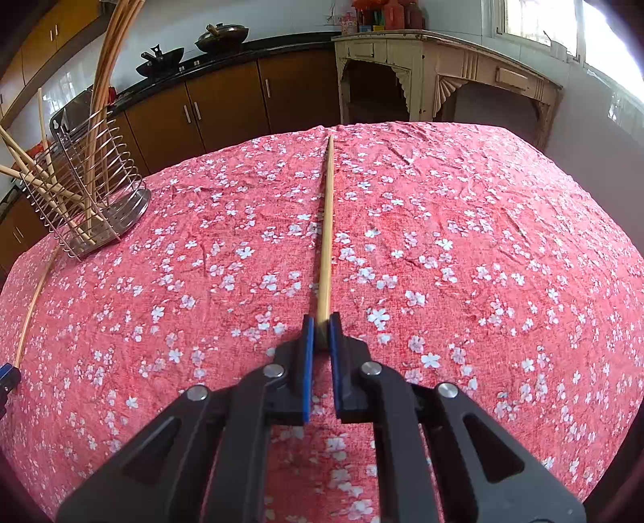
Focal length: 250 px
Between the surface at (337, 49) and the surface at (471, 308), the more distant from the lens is the surface at (337, 49).
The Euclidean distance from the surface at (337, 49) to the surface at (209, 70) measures 61.2cm.
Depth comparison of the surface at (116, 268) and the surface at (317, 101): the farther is the surface at (317, 101).
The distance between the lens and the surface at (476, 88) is 93.5cm.
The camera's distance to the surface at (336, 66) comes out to 96.4cm.
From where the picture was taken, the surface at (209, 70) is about 81.4cm away.
